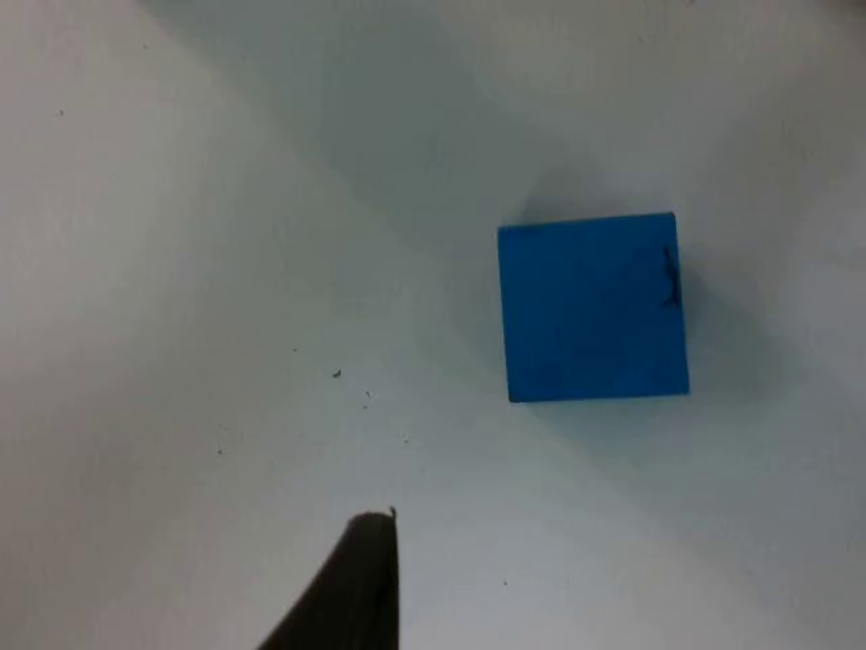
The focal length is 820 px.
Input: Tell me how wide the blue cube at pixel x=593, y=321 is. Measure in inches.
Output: 1.9 in
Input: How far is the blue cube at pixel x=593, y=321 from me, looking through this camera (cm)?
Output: 22.5 cm
